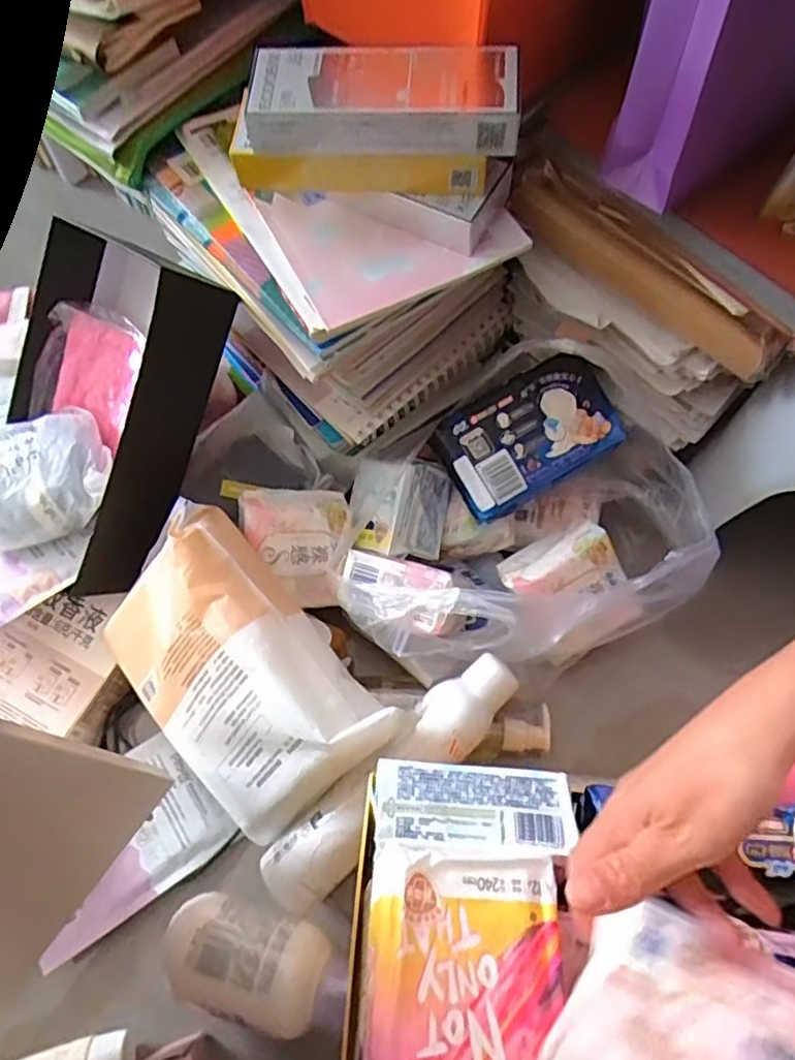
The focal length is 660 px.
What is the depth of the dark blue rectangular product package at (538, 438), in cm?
60.2
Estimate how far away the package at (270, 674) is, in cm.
55.1
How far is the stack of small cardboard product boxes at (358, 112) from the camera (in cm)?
47.0
